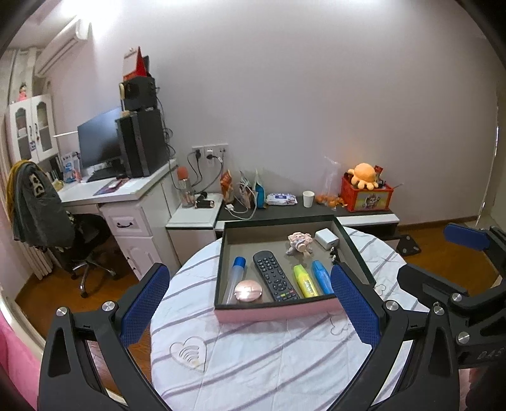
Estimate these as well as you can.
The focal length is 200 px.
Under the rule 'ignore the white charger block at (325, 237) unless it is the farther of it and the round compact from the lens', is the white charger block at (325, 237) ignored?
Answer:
No.
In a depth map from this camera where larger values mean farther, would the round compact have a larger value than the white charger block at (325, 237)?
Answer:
No.
